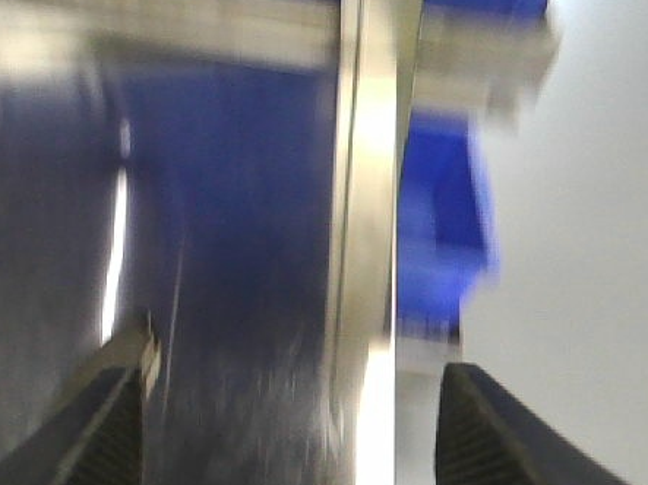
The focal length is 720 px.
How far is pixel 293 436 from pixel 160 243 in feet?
0.524

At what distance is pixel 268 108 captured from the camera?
0.557m

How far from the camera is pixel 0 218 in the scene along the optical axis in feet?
1.528

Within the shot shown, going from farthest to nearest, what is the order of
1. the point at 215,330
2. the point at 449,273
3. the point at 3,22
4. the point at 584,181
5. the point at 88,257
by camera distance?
the point at 584,181 > the point at 449,273 > the point at 3,22 > the point at 88,257 > the point at 215,330

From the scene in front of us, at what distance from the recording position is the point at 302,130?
54.0cm

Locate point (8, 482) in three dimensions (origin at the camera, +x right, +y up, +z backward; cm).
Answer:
(-3.6, -2.8, -8.2)

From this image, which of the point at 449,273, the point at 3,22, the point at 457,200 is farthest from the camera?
the point at 457,200

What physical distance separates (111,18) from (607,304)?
3.297 ft

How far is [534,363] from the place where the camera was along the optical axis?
120.1 cm

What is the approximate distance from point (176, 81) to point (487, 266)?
0.579m

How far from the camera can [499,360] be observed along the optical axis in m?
1.202

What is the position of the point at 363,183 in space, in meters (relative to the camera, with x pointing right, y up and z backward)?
(0.027, 0.041, -0.500)

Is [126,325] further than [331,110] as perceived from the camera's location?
No

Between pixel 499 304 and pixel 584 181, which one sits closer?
pixel 499 304

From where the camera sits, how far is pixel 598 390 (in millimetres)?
1170

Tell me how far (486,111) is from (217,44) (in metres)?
0.277

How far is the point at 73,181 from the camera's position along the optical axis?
493 millimetres

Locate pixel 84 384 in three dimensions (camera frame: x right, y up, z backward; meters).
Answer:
(-0.125, -0.074, -0.371)

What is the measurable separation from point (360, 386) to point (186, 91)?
0.300m

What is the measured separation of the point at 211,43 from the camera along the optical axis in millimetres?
626

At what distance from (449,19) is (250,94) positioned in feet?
0.690

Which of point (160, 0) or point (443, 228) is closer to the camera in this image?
point (160, 0)

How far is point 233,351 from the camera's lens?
1.310 feet
